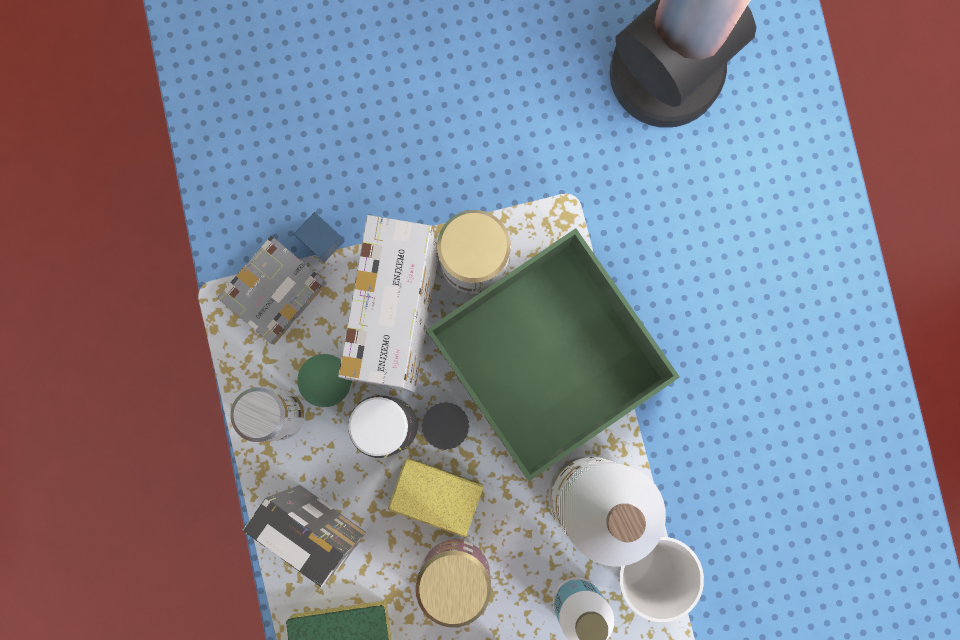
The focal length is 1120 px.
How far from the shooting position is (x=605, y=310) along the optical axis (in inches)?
48.22

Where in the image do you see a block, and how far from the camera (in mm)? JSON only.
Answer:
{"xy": [319, 237], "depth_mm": 1199}

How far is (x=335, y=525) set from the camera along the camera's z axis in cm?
111.7

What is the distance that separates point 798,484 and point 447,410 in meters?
0.387

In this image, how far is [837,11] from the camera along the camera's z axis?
2.218 meters

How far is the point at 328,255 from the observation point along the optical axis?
122.0 centimetres

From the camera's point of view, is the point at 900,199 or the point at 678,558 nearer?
the point at 678,558

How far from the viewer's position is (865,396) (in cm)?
122.1

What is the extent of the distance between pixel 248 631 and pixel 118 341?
1.983ft

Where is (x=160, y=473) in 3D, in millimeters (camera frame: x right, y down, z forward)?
(-607, 292, 2136)

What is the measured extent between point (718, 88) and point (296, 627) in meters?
0.726

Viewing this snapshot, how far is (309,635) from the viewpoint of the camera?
3.811ft

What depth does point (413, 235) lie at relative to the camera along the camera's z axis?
103.8 centimetres

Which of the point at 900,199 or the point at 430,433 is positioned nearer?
the point at 430,433

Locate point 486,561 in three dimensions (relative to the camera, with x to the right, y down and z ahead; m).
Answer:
(0.007, 0.253, 1.176)

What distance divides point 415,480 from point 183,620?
112.6 cm

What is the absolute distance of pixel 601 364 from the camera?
1220 millimetres

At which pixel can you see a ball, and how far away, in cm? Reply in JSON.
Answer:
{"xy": [322, 381], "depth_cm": 116.4}

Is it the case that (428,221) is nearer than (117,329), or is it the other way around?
(428,221)
